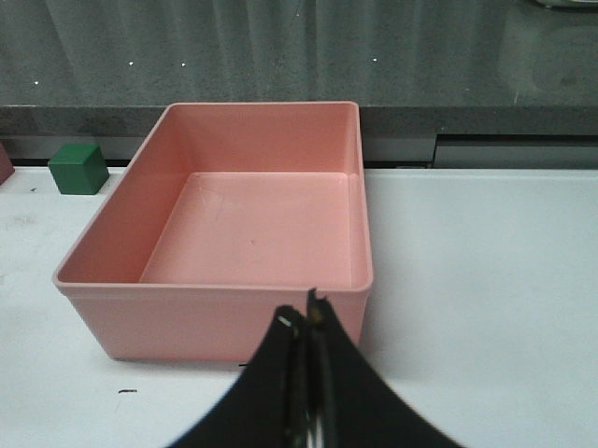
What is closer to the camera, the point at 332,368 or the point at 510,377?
the point at 332,368

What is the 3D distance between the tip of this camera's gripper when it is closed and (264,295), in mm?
220

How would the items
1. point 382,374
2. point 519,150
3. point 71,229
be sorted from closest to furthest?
1. point 382,374
2. point 71,229
3. point 519,150

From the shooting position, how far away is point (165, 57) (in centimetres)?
74.1

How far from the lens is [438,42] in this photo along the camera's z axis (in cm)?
74.2

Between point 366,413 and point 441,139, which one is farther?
point 441,139

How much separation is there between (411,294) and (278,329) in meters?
0.38

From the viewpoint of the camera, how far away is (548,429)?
1.128ft

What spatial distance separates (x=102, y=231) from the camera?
40.9 cm

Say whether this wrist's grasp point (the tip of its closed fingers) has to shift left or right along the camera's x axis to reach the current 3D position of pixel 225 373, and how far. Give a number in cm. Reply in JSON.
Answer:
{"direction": "left", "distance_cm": 6.3}

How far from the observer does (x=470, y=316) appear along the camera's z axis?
0.43 meters

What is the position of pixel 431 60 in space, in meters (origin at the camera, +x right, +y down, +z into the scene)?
(0.200, -0.227, 0.686)

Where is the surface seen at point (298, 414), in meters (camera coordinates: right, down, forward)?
(0.000, 0.035, 0.079)

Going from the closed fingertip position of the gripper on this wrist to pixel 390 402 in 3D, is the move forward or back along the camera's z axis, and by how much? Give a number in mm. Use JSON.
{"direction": "back", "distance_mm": 45}

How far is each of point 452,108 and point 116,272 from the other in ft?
1.40

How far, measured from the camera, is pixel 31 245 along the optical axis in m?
0.54

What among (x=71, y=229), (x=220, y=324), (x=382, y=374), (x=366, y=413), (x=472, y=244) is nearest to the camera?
(x=366, y=413)

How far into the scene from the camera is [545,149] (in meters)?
0.60

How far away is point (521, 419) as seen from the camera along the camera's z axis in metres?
0.35

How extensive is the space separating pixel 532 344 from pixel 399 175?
27.6 centimetres

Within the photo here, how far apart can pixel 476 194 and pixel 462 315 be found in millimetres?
200

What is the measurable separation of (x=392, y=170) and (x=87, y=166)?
40.0 cm

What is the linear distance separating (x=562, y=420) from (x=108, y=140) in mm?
599

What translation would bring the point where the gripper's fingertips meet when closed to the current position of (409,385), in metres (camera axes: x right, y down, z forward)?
(0.089, 0.108, 0.260)

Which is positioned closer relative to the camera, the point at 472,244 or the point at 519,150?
the point at 472,244

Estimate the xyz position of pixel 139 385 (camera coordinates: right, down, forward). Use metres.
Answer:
(-0.130, 0.144, 0.387)

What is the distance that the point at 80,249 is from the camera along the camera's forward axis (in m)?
0.38
